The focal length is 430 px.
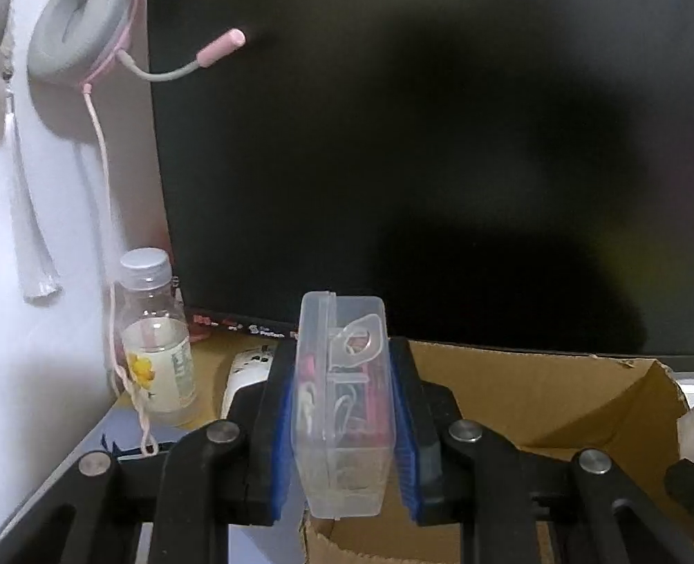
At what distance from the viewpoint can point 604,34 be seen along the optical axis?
162mm

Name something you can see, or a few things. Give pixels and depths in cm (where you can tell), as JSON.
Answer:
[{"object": "open cardboard box", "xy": [592, 397], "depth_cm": 27.3}, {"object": "white mouse", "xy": [246, 377]}, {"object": "small bottle", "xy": [156, 342], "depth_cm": 29.9}]

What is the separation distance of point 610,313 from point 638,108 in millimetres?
138

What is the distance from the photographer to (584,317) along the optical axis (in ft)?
0.84

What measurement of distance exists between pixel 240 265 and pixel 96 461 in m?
0.22

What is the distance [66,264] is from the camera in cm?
31.1

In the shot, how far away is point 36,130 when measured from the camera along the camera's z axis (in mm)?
250

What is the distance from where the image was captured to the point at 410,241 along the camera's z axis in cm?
24.8

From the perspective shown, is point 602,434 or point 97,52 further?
point 602,434

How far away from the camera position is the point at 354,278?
0.879 ft

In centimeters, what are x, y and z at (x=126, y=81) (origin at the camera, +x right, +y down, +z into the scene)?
(-21.3, -18.7, 33.7)

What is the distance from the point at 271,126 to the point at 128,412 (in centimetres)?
27.8

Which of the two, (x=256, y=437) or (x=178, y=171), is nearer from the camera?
(x=256, y=437)

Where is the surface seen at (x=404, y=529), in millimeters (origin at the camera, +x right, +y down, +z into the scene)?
(39, 170, 255)

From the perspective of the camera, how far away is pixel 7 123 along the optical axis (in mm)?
200

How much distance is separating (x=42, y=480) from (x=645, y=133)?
0.52 m

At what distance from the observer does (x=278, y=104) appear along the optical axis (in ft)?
0.70
